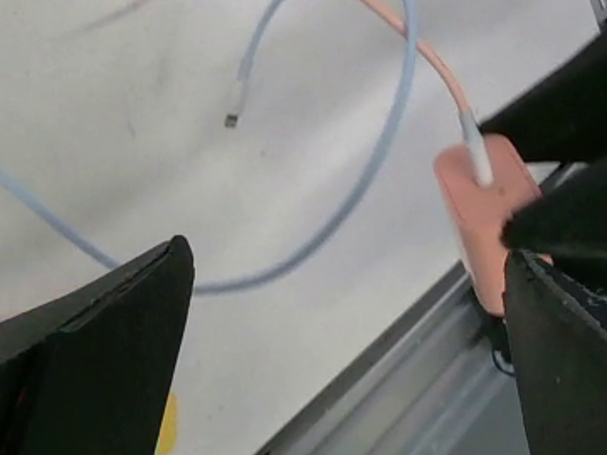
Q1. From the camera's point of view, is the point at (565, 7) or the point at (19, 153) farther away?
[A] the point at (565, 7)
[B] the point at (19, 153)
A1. [A] the point at (565, 7)

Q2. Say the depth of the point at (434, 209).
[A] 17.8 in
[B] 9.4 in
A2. [A] 17.8 in

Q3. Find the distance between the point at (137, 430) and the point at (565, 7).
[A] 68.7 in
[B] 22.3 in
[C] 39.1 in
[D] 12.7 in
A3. [B] 22.3 in

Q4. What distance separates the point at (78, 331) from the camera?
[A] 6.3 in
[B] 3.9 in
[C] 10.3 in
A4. [B] 3.9 in

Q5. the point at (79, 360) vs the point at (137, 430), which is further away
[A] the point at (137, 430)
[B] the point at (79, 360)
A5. [A] the point at (137, 430)

